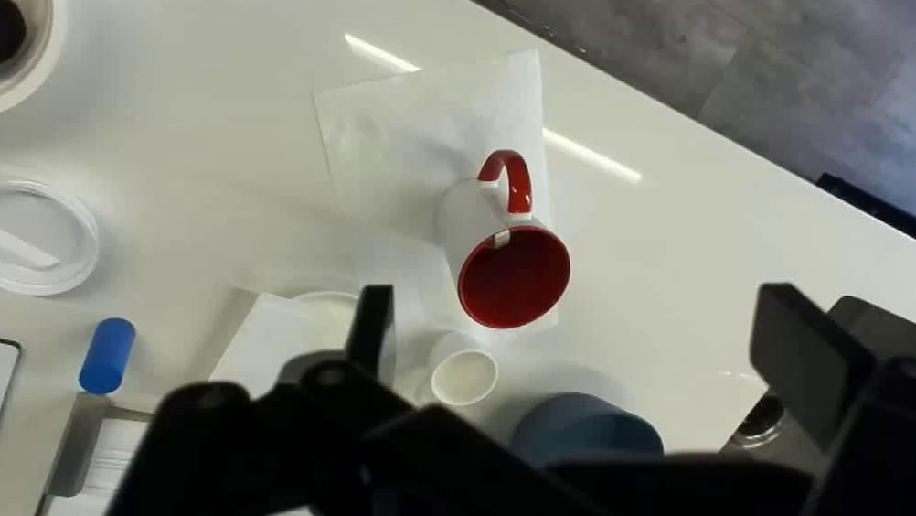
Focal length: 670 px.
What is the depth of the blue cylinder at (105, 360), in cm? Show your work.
Physical size ≈ 6.2 cm
Opposite edges: (95, 393), (120, 319)
Apparent size = √((120 - 95)² + (393 - 319)²) = 78 px
Depth = focal length × physical size / apparent size = 670 × 6.2 / 78 = 53.3 cm
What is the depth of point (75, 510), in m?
0.497
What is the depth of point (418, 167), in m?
0.548
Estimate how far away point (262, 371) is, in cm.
59.8
